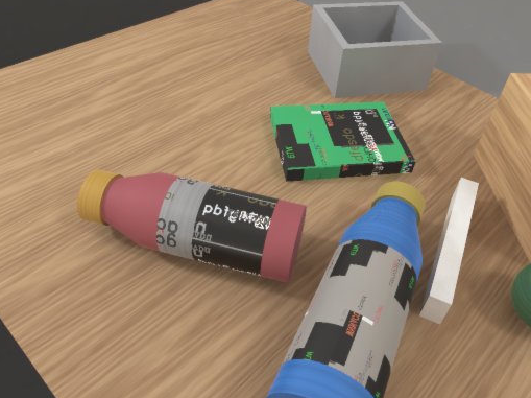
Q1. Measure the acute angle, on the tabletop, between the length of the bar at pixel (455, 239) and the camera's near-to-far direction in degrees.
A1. About 23 deg.

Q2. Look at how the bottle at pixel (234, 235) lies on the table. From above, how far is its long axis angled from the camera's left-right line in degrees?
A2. About 15 deg.

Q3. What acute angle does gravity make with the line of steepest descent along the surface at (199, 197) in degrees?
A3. About 84 deg.

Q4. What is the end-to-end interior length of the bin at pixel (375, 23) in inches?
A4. About 3.0 inches.

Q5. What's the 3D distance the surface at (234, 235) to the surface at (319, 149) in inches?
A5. About 4.5 inches.

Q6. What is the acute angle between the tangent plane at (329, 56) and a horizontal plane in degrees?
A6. About 90 deg.

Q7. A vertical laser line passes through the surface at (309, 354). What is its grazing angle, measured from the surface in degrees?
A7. About 58 deg.

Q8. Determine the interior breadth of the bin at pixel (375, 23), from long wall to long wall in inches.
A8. About 2.6 inches.

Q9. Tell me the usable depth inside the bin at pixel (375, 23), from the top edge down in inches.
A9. About 1.6 inches.

